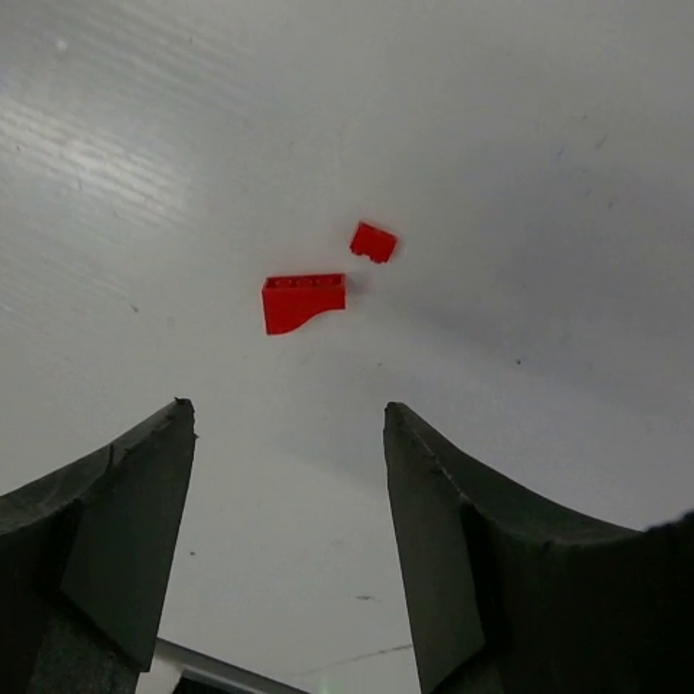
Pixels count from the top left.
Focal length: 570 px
[request] Grasp planning: width of the small red plastic lego brick at column 292, row 300, in centimeters?
[reply] It's about 1.8 centimeters across.
[request] If you measured the small red plastic lego brick at column 292, row 300 with a tape, what would you get along its longest side, in centimeters?
[reply] Roughly 3.1 centimeters.
[request] Depth to the small red plastic lego brick at column 292, row 300, please. Use centimeters.
[reply] 21.9 centimeters from the camera.
